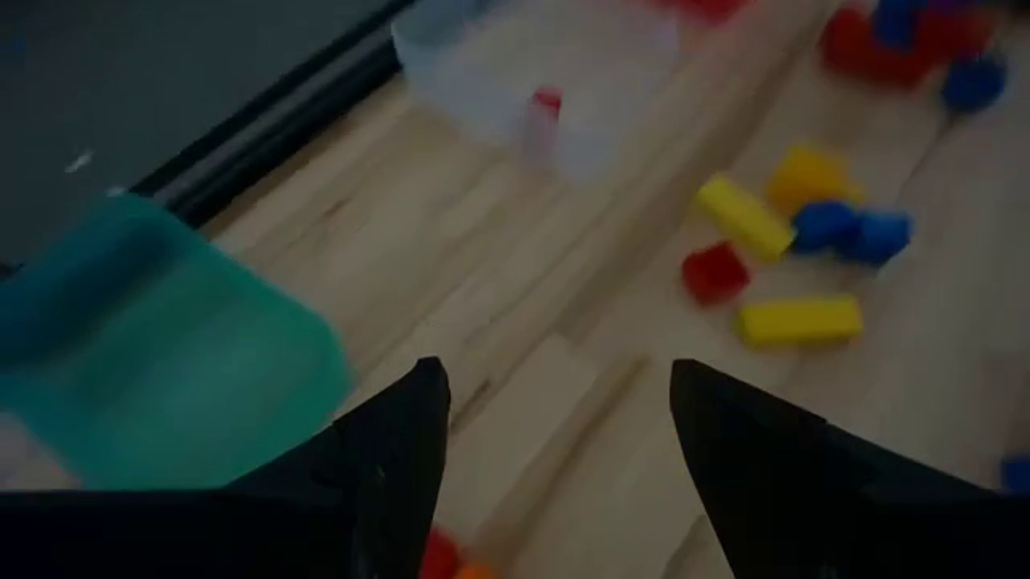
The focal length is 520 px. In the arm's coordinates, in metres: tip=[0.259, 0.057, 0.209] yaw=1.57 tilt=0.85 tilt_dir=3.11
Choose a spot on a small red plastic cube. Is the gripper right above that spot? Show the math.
Small red plastic cube: at (716, 279)
Where the gripper would land: (525, 507)
Offset right in the picture ≈ 0.124 m
Offset up in the picture ≈ 0.133 m
Picture right, in the arm's axes = (cos(yaw), sin(yaw)) = (cos(1.57), sin(1.57)) = (0.001, 1.000)
Picture up, in the arm's axes = (-sin(yaw), cos(yaw)) = (-1.000, 0.001)
Move = offset right · picture right + offset up · picture up = 0.124 · (0.001, 1.000) + 0.133 · (-1.000, 0.001) = (-0.133, 0.124) m
Target = tip + move = (0.259, 0.057) + (-0.133, 0.124) = (0.126, 0.181) m
Length of the move = √((-0.133)² + 0.124²) = 0.182 m
Lined up (within 0.02 m)? 0.182 ≥ 0.02, so no
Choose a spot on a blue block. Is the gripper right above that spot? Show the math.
Blue block: at (824, 219)
Where the gripper would land: (525, 507)
Offset right in the picture ≈ 0.200 m
Offset up in the picture ≈ 0.173 m
Picture right, in the arm's axes = (cos(yaw), sin(yaw)) = (cos(1.57), sin(1.57)) = (0.001, 1.000)
Picture up, in the arm's axes = (-sin(yaw), cos(yaw)) = (-1.000, 0.001)
Move = offset right · picture right + offset up · picture up = 0.200 · (0.001, 1.000) + 0.173 · (-1.000, 0.001) = (-0.173, 0.200) m
Target = tip + move = (0.259, 0.057) + (-0.173, 0.200) = (0.086, 0.257) m
Length of the move = √((-0.173)² + 0.200²) = 0.264 m
Lined up (within 0.02 m)? 0.264 ≥ 0.02, so no
